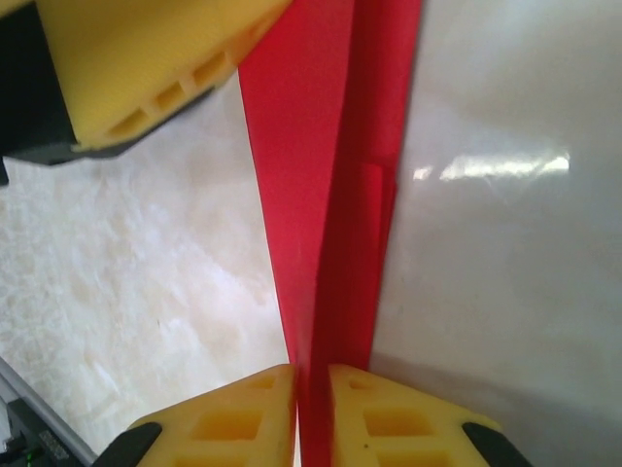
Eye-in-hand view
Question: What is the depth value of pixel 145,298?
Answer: About 15.1 cm

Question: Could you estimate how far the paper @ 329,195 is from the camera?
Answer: About 8.6 cm

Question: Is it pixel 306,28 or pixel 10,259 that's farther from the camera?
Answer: Pixel 10,259

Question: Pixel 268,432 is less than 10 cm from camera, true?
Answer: Yes

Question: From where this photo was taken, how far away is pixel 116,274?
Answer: About 16.6 cm

